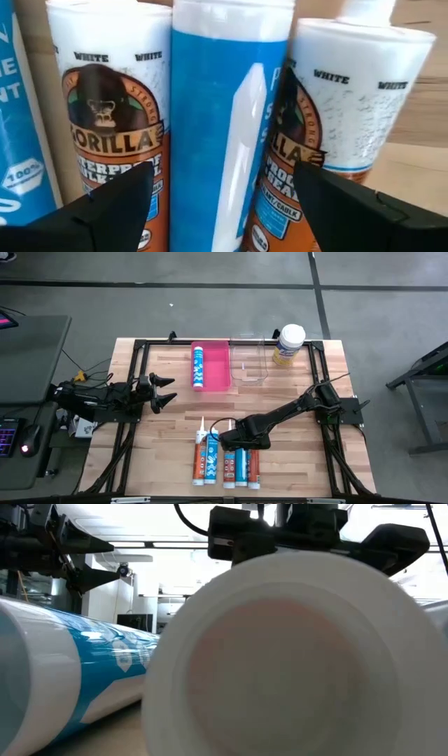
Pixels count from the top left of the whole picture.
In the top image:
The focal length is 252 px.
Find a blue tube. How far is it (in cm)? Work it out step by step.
Location: (224, 143)
Edge pixels: (170, 123), (267, 132)
Span in the image = √((267 − 170)² + (132 − 123)²) = 97 px
Actual span ≈ 4.3 cm
Depth = focal length × actual span / span in the image = 252 × 4.3 / 97 = 11.2 cm
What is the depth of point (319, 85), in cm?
9.2
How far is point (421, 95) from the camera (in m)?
0.14
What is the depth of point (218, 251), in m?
0.14
